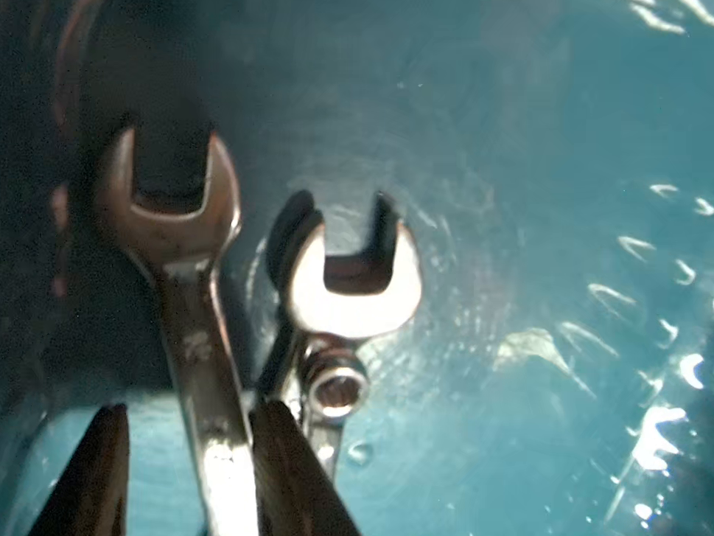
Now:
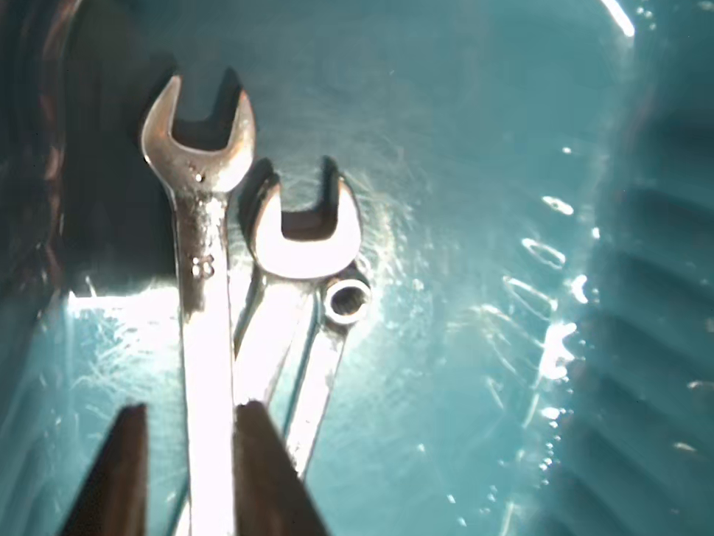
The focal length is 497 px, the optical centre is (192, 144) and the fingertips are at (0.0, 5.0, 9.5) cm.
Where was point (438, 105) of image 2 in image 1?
[540, 139]
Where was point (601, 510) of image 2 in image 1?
out of view
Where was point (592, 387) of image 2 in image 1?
[700, 489]
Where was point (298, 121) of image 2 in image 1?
[367, 147]
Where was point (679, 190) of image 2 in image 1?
out of view
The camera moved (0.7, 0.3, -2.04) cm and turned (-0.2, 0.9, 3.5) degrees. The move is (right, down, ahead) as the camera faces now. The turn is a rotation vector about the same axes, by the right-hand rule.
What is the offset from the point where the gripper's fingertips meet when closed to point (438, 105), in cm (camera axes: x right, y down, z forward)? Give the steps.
Match in image 1: (540, 139)
Lens distortion: small
Without the rotation = (540, 139) rotated by (0.2, -0.9, -3.5) degrees = (528, 117)
Parallax in x = 528 − 438 = 90 px
Pixels from centre = 528 − 192 = 336 px
Depth = (focal length × move right − pixels from centre × move ahead) / parallax = (497 × 0.7 − 336 × (-2.04)) / 90 = (347.9 − (-685.44)) / 90 = 1033.34 / 90 = 11.5 cm
Right of the camera = (x − centre x) × depth / focal length = (438 − 192) × 11.5 / 497 = 5.7 cm
Down from the camera = (y − centre y) × depth / focal length = (105 − 144) × 11.5 / 497 = -0.9 cm
Offset = (right, down, depth) − fingertips = (5.7, -0.9, 11.5) − (0.0, 5.0, 9.5) = (5.7, -5.9, 2.0) cm
If I closed now, would that point be between the fingertips? no
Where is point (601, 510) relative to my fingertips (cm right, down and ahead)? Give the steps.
Match in image 1: out of view, so can't triangulate
Estimated depth ≈ 12.9 cm
Right of the camera ≈ 10.7 cm
Down from the camera ≈ 8.9 cm
Offset = (right, down, depth) − fingertips = (10.7, 8.9, 12.9) − (0.0, 5.0, 9.5) = (10.7, 3.9, 3.4) cm
If I closed now, would that point be between the fingertips? no
